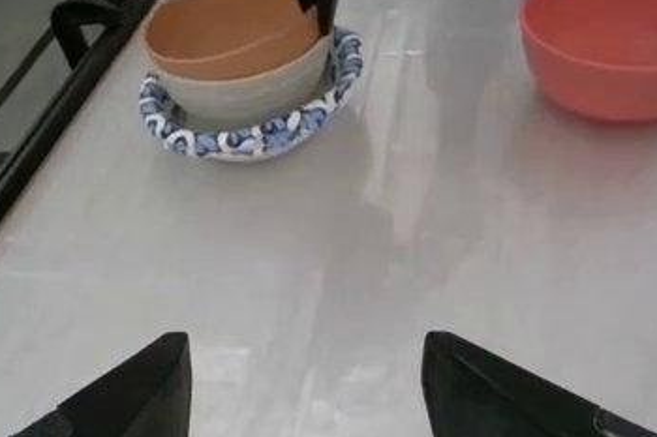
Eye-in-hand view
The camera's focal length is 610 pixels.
Question: how much do we shift the wrist sideways to center the fingers on the blue-patterned bowl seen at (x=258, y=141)
Answer in metres.
Answer: The left/right gap between the gripper fingers and the blue-patterned bowl measures 0.005 m to the left.

Question: From the tips of the fingers, how far forward along the approach axis is the blue-patterned bowl? Answer in metres.
Answer: Looking down the gripper's axis, the fingertips are behind the blue-patterned bowl by 0.394 m.

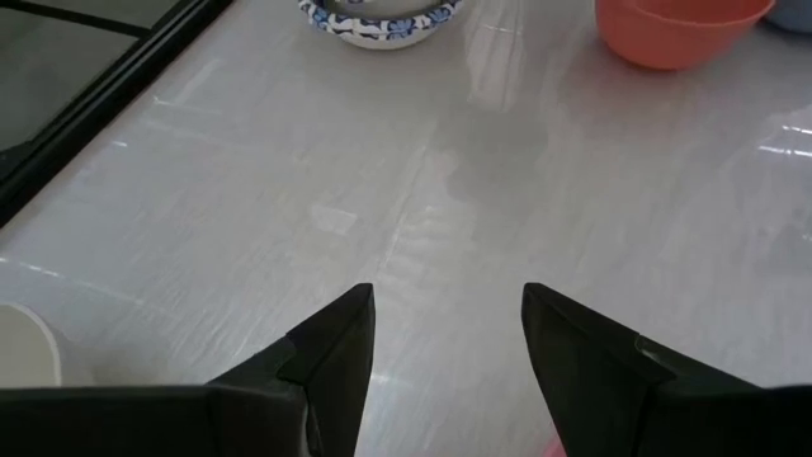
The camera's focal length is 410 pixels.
Question: how much do we shift the wrist sideways to center the fingers on the orange bowl seen at (x=666, y=33)
Answer in metres.
Answer: The left/right gap between the gripper fingers and the orange bowl seen at (x=666, y=33) measures 0.231 m to the right.

Question: From the tips of the fingers, how far forward along the approach axis is the blue-patterned bowl seen at (x=373, y=33)? Answer in metres.
Answer: Looking down the gripper's axis, the fingertips are behind the blue-patterned bowl seen at (x=373, y=33) by 0.374 m.

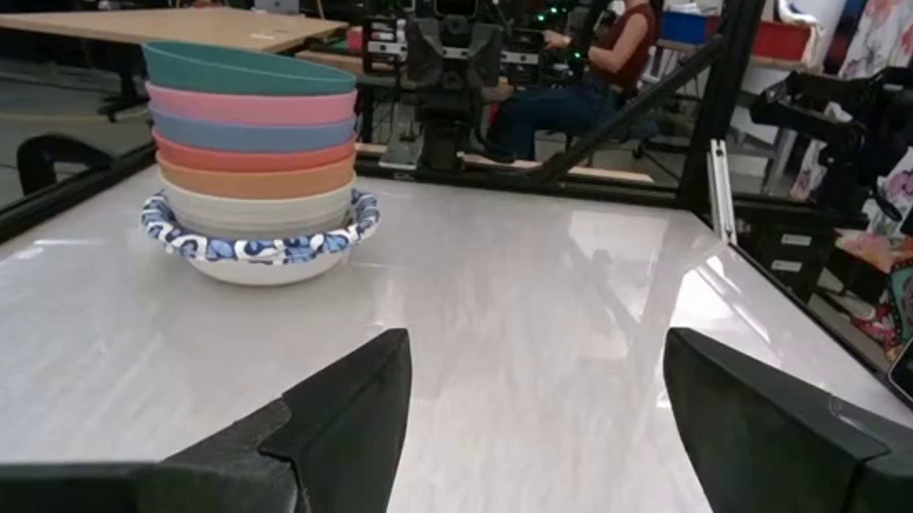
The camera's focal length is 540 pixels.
Question: how much do we shift the wrist sideways to center the fingers on the green bowl seen at (x=195, y=67)
Answer in metres.
Answer: The left/right gap between the gripper fingers and the green bowl seen at (x=195, y=67) measures 0.214 m to the left.

Question: From the tips of the fingers, how far forward along the approach axis is the blue-patterned bowl seen at (x=280, y=262)? Answer in metres.
Answer: Looking down the gripper's axis, the fingertips are behind the blue-patterned bowl seen at (x=280, y=262) by 0.303 m.

